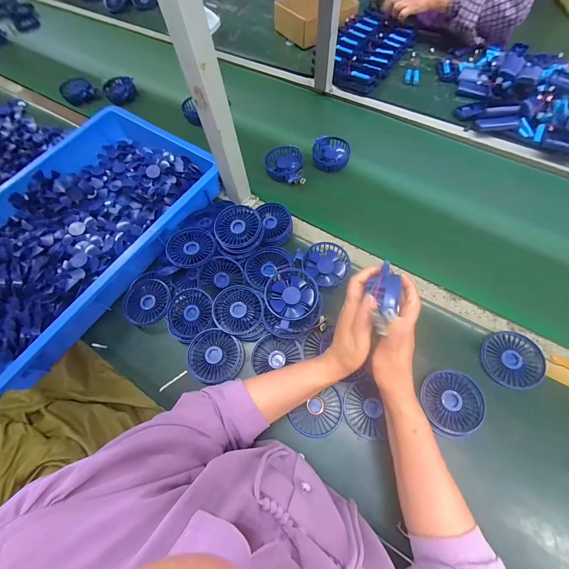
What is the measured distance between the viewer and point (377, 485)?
39.6 centimetres

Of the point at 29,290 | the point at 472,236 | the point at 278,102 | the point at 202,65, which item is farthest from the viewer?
the point at 278,102

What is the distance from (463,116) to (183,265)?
75.8cm

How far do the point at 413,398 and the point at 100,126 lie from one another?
82.7 cm

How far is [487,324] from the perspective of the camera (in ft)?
1.530

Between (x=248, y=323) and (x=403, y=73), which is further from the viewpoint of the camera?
(x=403, y=73)

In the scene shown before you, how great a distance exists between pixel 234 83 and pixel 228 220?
486mm

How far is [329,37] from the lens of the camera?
2.132 ft

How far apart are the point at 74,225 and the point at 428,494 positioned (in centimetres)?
69.7

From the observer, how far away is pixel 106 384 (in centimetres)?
115.1

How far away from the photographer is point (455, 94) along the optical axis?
712mm

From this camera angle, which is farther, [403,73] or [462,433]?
[403,73]

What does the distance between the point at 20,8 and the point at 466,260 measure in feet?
5.779

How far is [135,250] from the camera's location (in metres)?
0.498

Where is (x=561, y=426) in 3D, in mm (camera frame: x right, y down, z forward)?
(407, 208, 407)

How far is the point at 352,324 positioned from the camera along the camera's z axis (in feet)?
1.106

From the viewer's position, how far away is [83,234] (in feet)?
1.788

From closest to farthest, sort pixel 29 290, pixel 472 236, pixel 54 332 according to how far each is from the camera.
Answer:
1. pixel 54 332
2. pixel 29 290
3. pixel 472 236

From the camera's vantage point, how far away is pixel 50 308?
0.530 metres

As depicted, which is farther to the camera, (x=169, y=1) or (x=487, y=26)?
(x=487, y=26)

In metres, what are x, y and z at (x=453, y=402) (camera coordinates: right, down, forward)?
(0.254, 0.177, 0.417)

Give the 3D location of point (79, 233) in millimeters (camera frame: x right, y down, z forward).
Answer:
(-397, -99, 536)

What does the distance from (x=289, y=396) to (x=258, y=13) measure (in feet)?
3.957
